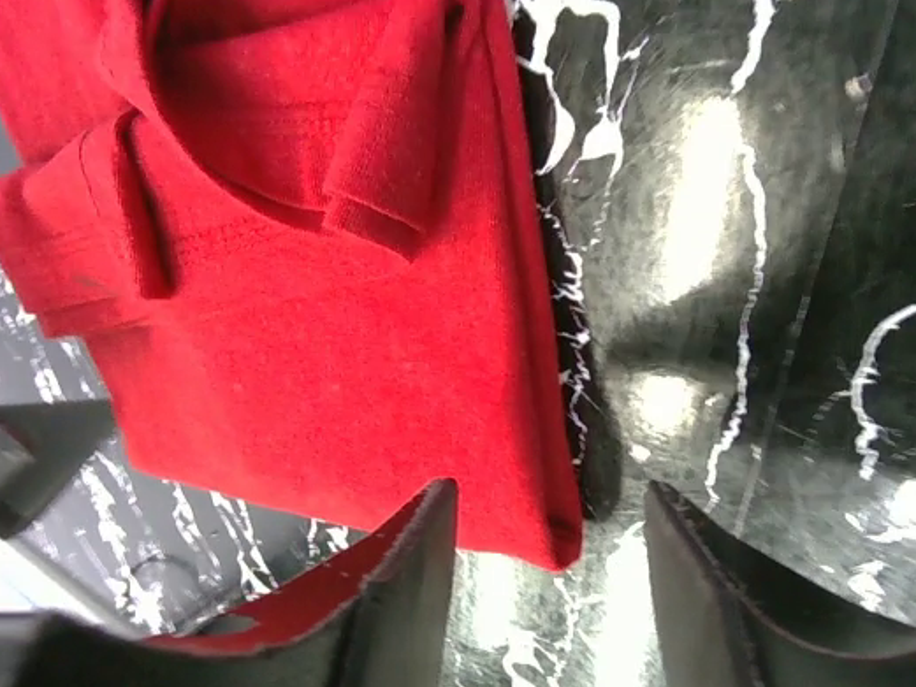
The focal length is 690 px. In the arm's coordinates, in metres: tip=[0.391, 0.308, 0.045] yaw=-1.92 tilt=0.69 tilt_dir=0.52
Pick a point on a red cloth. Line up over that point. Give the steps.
Red cloth: at (271, 204)
Going straight down, the gripper lands at: (620, 434)
Error right in the image ≈ -0.078 m
Error up in the image ≈ 0.056 m
Image right, in the arm's axes = (cos(yaw), sin(yaw)) = (cos(-1.92), sin(-1.92)) = (-0.342, -0.940)
Image up, in the arm's axes = (-sin(yaw), cos(yaw)) = (0.940, -0.342)
Move = error right * image right + error up * image up = -0.078 * (-0.342, -0.940) + 0.056 * (0.940, -0.342) = (0.079, 0.054) m
New position = tip + move = (0.391, 0.308) + (0.079, 0.054) = (0.470, 0.362) m
Distance to move = sqrt(0.079^2 + 0.054^2) = 0.096 m
Lined up before moving (within 0.02 m)? 0.096 >= 0.02, so no
